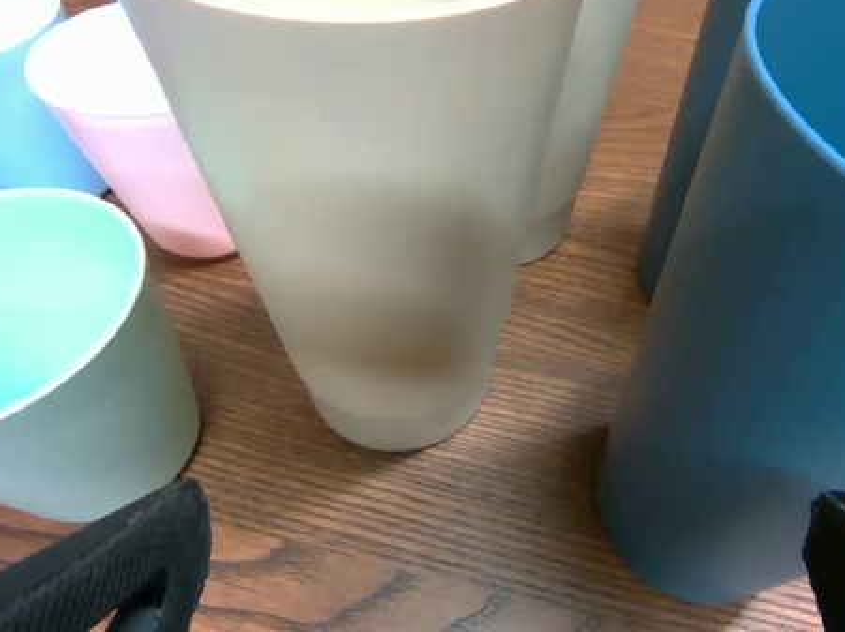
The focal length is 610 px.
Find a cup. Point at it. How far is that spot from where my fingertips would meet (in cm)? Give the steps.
Where the fingertips would meet: at (507, 511), depth: about 9.5 cm
Cup: at (53, 415), depth: about 13.7 cm
Forward = object depth - fingertip depth = 13.7 - 9.5 = 4.2 cm
Right of the fingertips: about -10.3 cm
Down from the fingertips: about -0.7 cm
Distance = sqrt(forward^2 + right^2 + down^2) = sqrt(4.2^2 + (-10.3)^2 + (-0.7)^2) = 11.1 cm
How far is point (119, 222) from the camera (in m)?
0.164
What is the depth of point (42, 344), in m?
0.195
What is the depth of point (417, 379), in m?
0.169
